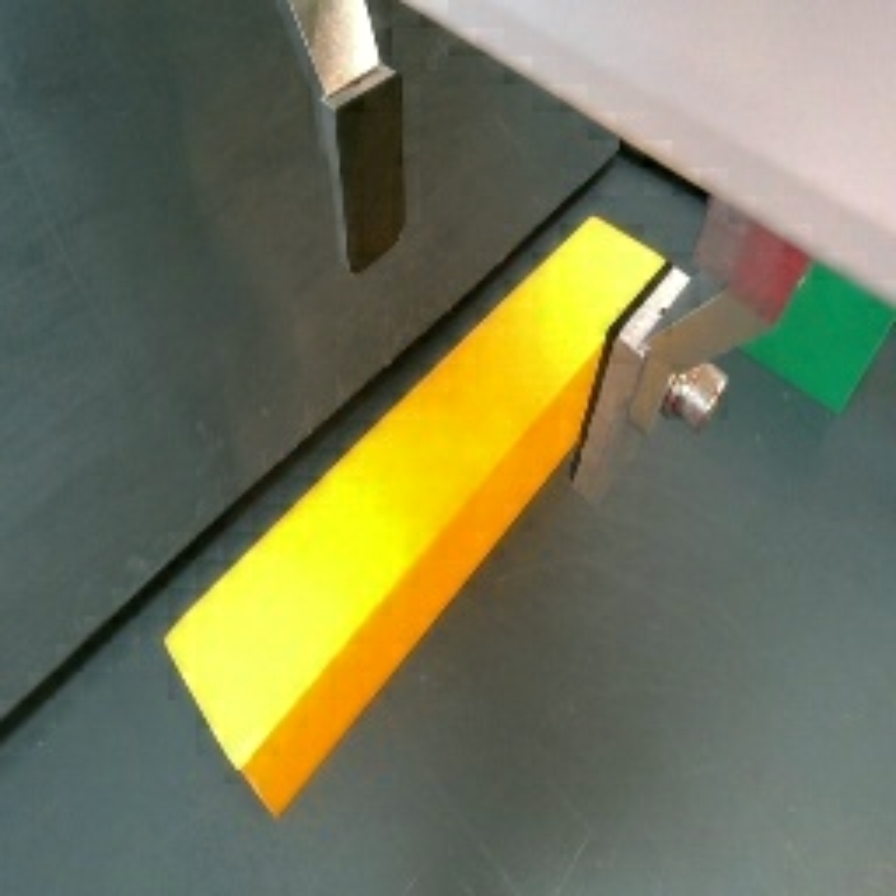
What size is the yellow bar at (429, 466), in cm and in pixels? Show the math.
True size ~ 19.6 cm
Endpoints: (216, 734), (618, 232)
Size in pixels = sqrt((618 - 216)**2 + (734 - 232)**2) = 643 px
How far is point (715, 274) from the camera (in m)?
0.096
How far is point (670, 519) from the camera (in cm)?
20.0
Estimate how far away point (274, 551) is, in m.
0.157
